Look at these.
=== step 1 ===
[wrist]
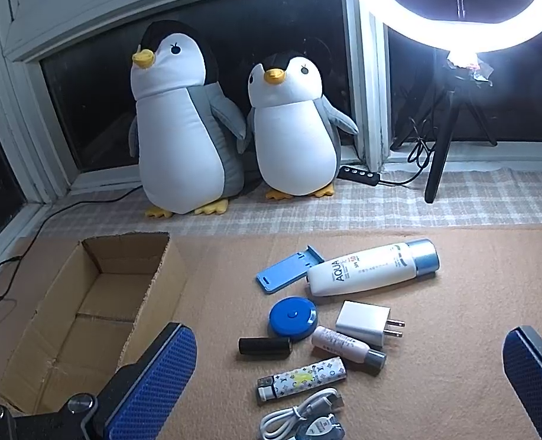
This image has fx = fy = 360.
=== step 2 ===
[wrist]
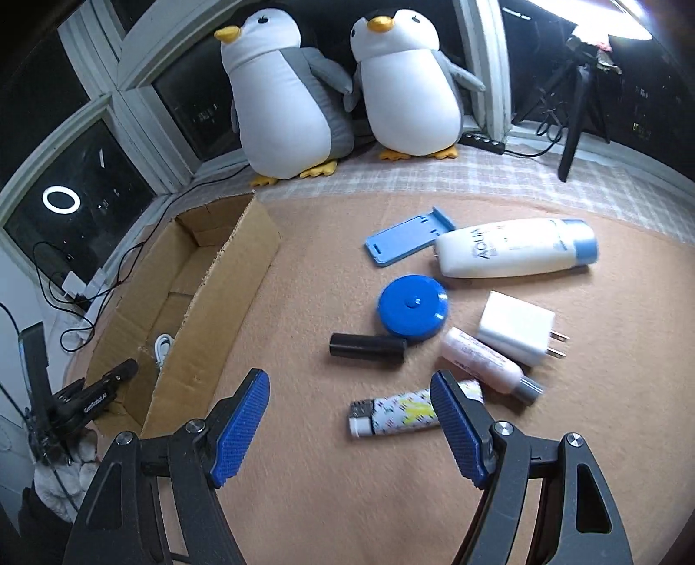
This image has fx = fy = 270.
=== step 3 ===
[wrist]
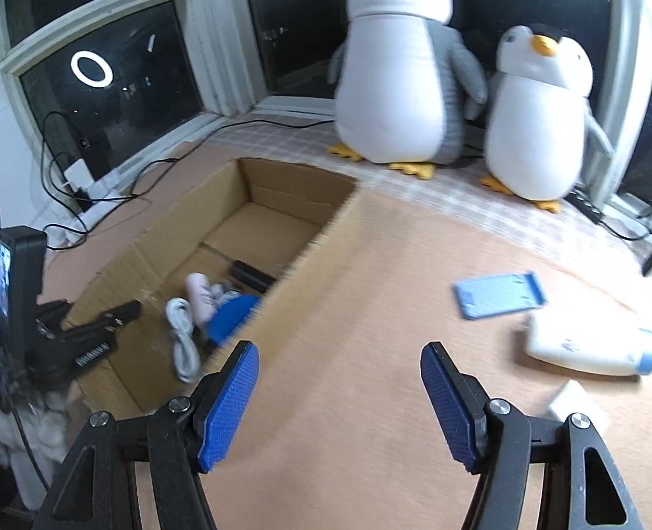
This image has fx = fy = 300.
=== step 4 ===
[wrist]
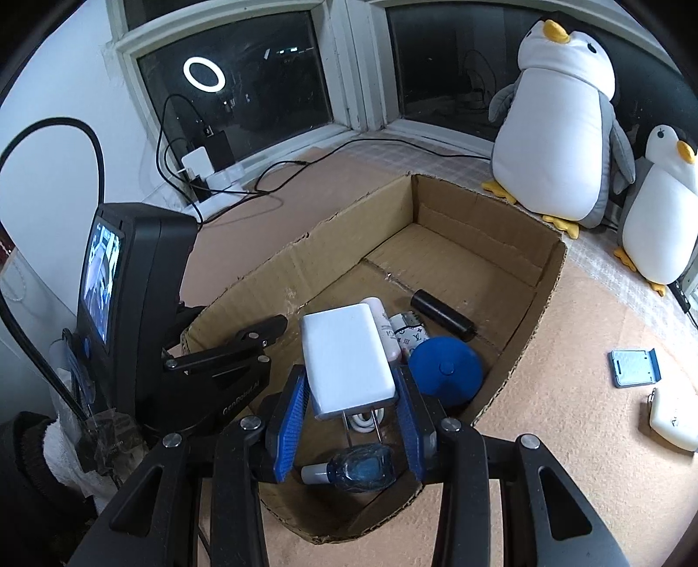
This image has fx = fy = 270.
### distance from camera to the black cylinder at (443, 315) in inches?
Approx. 7.5 in.

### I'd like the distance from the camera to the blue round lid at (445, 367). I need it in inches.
Approx. 6.1 in.

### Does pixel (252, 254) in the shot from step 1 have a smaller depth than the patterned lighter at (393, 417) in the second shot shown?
Nope.

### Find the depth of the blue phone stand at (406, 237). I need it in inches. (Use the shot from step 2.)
Approx. 8.9 in.

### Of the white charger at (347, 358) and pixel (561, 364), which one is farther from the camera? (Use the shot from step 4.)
Pixel (561, 364).

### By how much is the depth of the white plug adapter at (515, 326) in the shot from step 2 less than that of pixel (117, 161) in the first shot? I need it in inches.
24.1 in.

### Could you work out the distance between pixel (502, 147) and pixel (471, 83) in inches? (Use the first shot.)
Approx. 7.0 in.

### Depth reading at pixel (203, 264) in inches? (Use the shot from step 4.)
Approx. 12.1 in.

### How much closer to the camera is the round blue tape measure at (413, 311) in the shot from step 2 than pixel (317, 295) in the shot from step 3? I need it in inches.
2.1 in.

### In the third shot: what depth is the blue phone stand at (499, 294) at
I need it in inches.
Approx. 8.4 in.

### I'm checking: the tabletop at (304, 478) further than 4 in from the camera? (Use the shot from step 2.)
Yep.

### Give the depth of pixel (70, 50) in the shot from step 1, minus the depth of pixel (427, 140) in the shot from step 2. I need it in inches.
13.0 in.

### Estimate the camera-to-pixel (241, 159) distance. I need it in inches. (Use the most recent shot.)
Approx. 17.8 in.

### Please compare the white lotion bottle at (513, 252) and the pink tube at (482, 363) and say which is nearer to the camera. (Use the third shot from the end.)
The pink tube.

